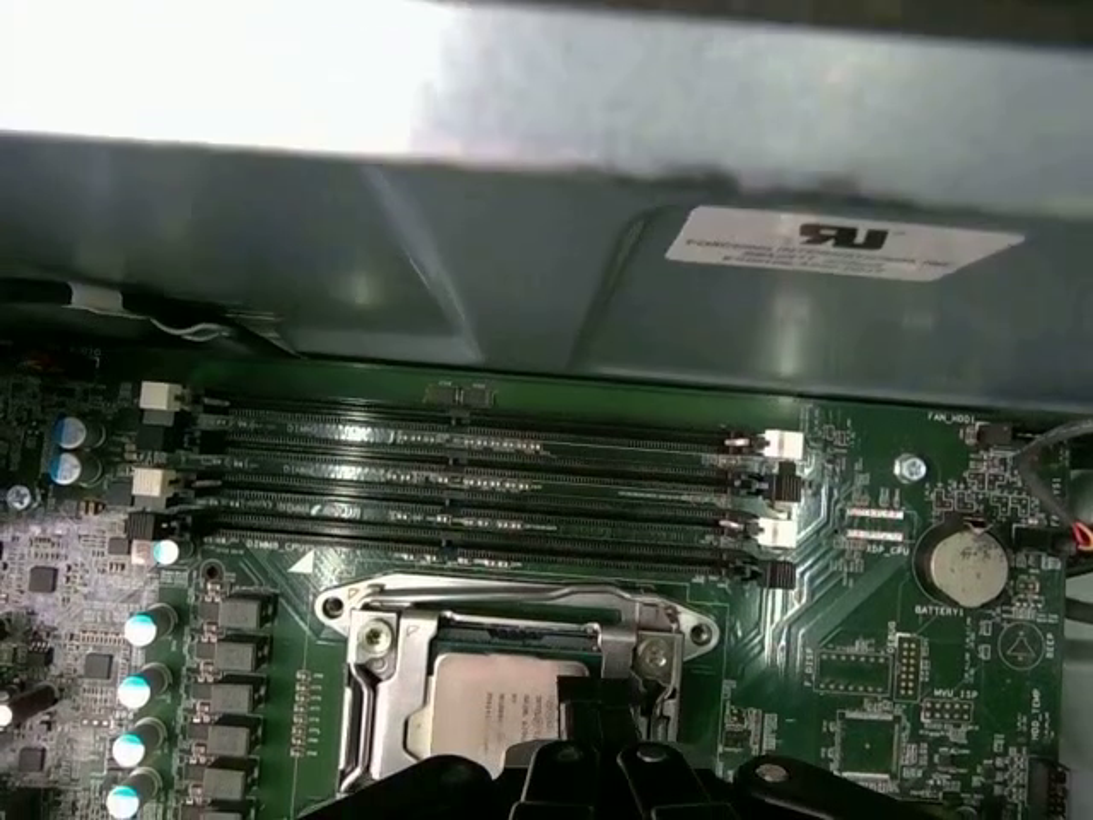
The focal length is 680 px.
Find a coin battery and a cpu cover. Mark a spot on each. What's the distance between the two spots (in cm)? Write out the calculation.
Coin battery: at (960, 566), depth ≈ 16.9 cm
Cpu cover: at (379, 682), depth ≈ 16.7 cm
Offset in the image plane ≈ 14.9 cm
Depth offset = 16.9 - 16.7 = 0.2 cm
Straight-line distance = √(offset in the image plane² + depth offset²) = √(14.9² + 0.2²) = 14.9 cm
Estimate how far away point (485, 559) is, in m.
0.172
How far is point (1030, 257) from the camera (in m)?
0.064
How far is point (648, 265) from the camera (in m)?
0.077
